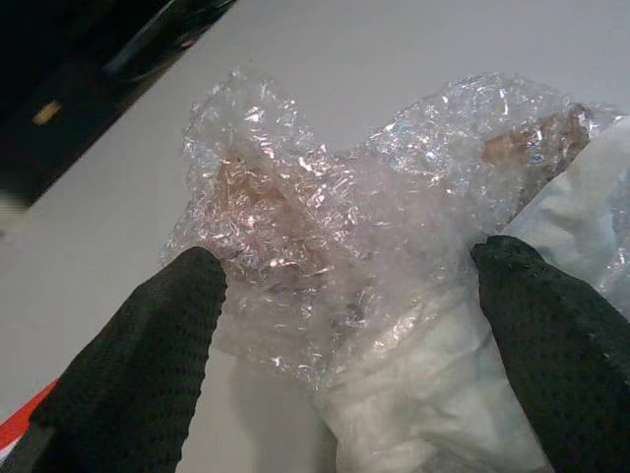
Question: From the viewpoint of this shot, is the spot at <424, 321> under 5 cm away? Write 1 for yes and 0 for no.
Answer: 0

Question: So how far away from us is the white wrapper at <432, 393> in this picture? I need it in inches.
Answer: Roughly 3.6 in.

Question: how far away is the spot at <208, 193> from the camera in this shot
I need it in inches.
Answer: It's 4.4 in away.

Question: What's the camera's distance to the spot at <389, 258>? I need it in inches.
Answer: About 4.0 in.

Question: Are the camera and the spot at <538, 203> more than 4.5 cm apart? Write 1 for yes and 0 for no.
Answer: 1

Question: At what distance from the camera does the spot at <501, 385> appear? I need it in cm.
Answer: I'd estimate 8.6 cm.

